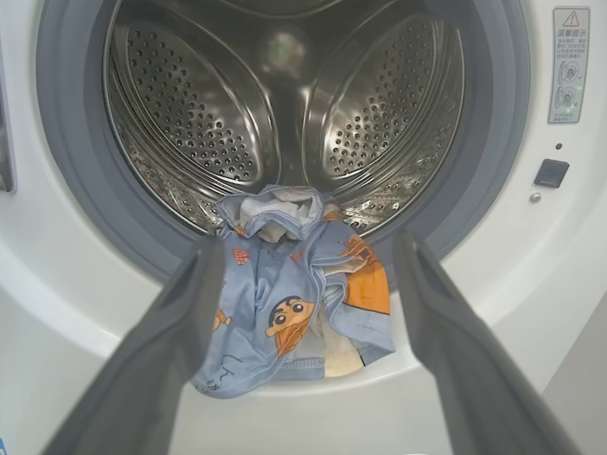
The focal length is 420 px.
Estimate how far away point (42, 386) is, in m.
0.340
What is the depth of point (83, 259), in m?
0.312
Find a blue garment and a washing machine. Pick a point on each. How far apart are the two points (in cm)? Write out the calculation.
Blue garment: at (275, 289), depth ~ 33.1 cm
Washing machine: at (95, 45), depth ~ 25.7 cm
Gap across the image ~ 20.0 cm
Depth gap = 33.1 - 25.7 = 7.4 cm
Distance = sqrt(gap across the image**2 + depth gap**2) = sqrt(20.0**2 + 7.4**2) = 21.3 cm
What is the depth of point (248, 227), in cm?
36.4
